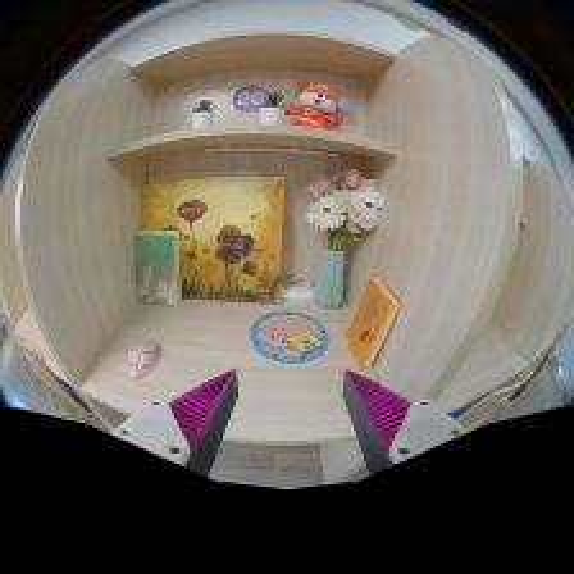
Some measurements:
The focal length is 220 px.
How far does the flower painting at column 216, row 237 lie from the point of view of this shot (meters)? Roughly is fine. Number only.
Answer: 0.66
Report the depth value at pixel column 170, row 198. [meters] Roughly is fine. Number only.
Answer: 0.62
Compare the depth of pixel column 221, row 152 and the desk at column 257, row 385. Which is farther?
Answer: pixel column 221, row 152
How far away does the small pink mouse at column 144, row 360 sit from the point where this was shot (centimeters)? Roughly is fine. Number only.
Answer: 42
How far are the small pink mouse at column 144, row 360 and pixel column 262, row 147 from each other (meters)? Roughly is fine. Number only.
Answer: 0.66
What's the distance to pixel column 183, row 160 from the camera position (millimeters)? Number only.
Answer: 606
